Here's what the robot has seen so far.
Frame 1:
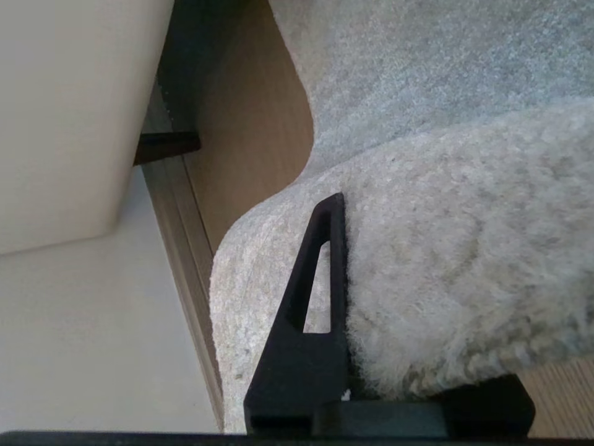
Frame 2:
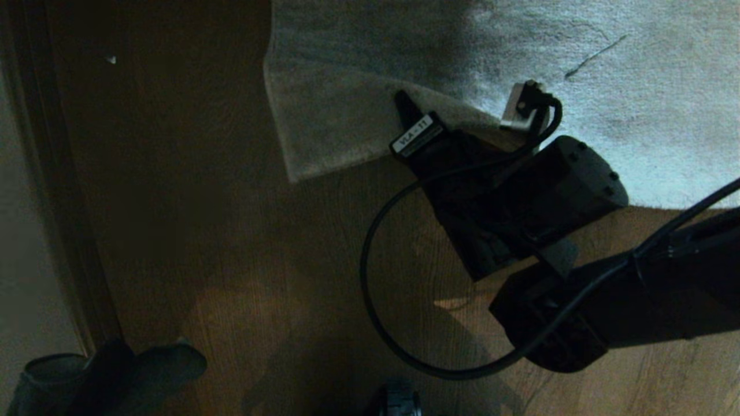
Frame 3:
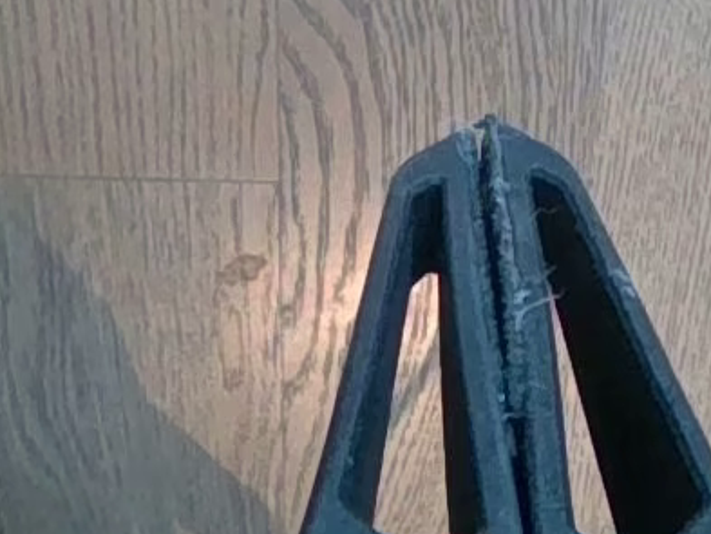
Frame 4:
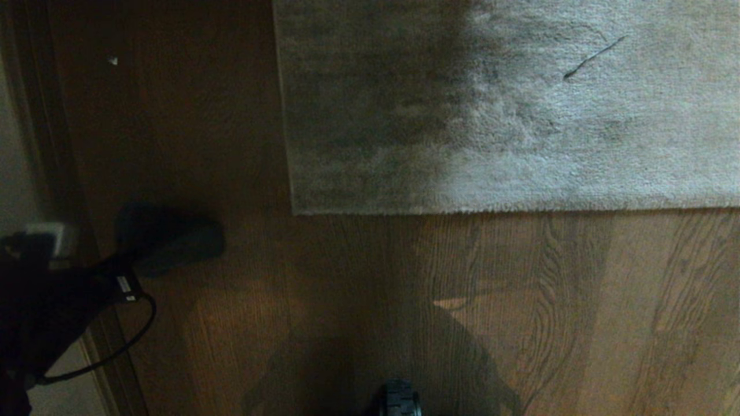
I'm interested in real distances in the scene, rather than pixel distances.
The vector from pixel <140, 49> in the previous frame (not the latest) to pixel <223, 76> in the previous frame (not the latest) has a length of 3.3 cm.
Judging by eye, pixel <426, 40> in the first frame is 24.2 cm from the camera.
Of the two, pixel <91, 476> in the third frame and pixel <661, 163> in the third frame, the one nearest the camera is pixel <661, 163> in the third frame.
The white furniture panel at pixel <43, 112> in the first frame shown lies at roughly 34.6 cm from the camera.
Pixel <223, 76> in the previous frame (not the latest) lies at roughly 45.2 cm from the camera.
